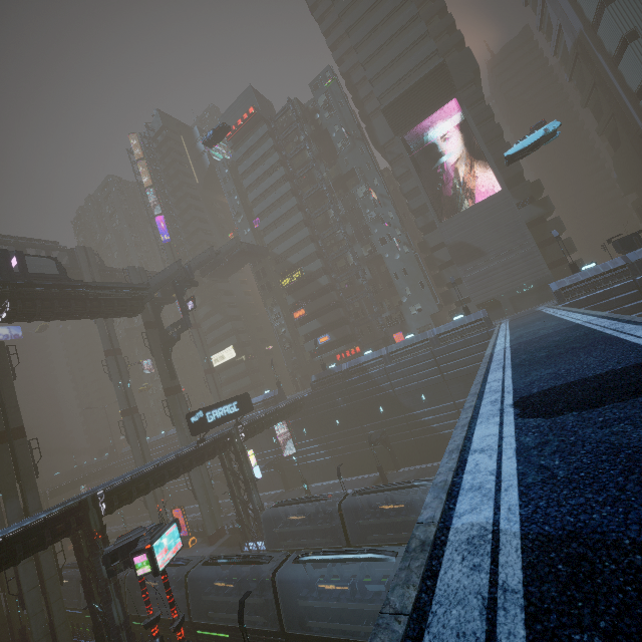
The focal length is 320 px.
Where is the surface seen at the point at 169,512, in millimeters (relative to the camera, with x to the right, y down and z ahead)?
(-28687, 36072, 60594)

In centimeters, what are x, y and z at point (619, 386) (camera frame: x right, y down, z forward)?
(511, 112, 550)

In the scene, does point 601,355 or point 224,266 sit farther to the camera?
point 224,266

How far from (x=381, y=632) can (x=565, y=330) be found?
48.4ft

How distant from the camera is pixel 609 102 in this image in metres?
50.3

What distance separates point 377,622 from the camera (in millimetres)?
2607

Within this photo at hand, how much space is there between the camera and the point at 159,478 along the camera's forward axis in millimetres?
26141

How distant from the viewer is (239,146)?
6119 cm

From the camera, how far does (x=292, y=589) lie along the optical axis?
59.7 ft

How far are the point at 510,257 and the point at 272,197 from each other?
3939 cm

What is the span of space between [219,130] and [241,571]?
47.4 metres

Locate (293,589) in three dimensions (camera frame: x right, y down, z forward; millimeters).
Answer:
(-1568, 15256, 18250)

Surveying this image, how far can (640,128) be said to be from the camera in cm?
4603

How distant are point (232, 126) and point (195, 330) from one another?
39153 mm

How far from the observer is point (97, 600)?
74.4 feet

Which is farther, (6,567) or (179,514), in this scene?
(179,514)

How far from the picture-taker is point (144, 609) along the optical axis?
2430 centimetres

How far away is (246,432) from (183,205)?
192ft

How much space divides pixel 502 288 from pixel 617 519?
4475 centimetres

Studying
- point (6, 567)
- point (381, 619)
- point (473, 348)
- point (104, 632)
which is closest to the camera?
point (381, 619)

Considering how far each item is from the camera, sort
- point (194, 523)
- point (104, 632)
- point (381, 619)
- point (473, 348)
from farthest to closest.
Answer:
point (194, 523) → point (473, 348) → point (104, 632) → point (381, 619)

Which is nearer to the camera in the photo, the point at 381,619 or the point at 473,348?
the point at 381,619

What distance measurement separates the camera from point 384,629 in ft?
8.26
